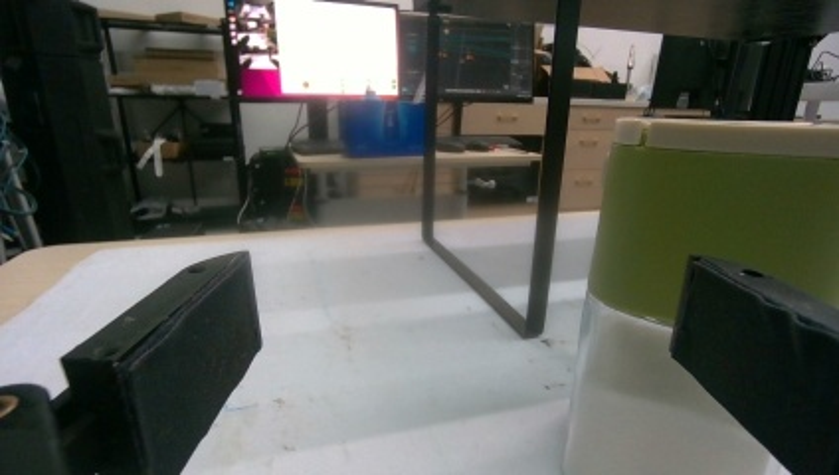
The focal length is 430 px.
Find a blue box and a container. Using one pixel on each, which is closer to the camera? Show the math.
Blue box: at (382, 123), depth ≈ 126.2 cm
Container: at (721, 189), depth ≈ 10.4 cm
Depths: 10.4 < 126.2
Closer: container
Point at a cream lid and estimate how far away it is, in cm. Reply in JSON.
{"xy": [790, 139], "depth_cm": 9.6}
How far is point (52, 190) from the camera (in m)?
1.826
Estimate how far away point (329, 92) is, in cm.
157.0
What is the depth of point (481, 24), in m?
1.612
